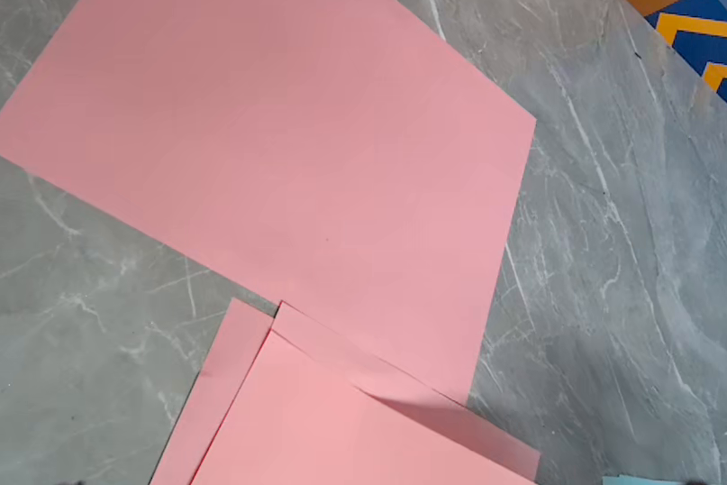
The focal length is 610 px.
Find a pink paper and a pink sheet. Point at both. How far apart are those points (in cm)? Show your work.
Pink paper: pixel (243, 103), depth ≈ 33.7 cm
Pink sheet: pixel (381, 380), depth ≈ 34.9 cm
Gap in the image plane ≈ 16.7 cm
Depth gap = 34.9 − 33.7 = 1.2 cm
Distance = √(gap in the image plane² + depth gap²) = √(16.7² + 1.2²) = 16.7 cm
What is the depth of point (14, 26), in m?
0.282
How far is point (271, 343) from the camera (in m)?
0.318
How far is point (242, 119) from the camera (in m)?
0.335
